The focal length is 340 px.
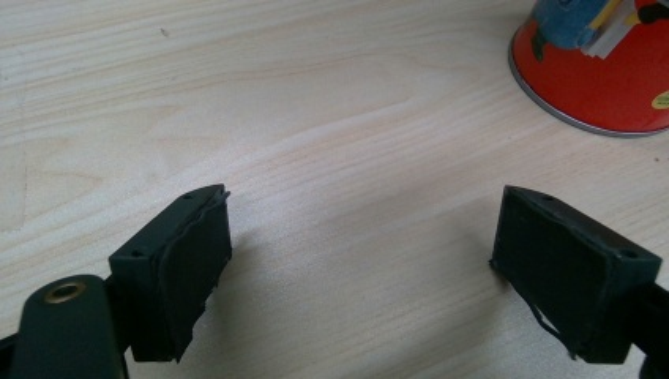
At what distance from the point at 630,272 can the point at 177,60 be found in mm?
157

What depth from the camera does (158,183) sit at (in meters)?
0.11

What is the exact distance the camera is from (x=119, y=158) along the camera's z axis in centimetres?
11.8

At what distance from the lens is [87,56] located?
0.14 meters

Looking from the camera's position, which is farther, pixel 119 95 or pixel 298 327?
pixel 119 95

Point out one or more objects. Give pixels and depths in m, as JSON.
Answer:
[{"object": "table", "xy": [316, 101], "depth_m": 0.131}]

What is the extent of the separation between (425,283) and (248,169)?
0.219 feet

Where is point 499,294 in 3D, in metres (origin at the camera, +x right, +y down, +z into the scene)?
(0.047, 0.030, 0.097)

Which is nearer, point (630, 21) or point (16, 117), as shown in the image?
point (630, 21)

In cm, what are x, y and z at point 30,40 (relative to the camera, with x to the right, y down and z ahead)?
(-13.0, -6.4, 14.6)

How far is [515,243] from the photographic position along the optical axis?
0.270ft

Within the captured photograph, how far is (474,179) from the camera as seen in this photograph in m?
0.12

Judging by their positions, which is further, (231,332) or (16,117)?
(16,117)

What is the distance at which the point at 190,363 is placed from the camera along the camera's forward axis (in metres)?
0.09

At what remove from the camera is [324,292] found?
0.317ft

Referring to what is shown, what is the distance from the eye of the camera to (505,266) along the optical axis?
87 millimetres

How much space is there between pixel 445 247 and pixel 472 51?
0.09 metres

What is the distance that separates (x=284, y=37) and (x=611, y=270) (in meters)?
0.14
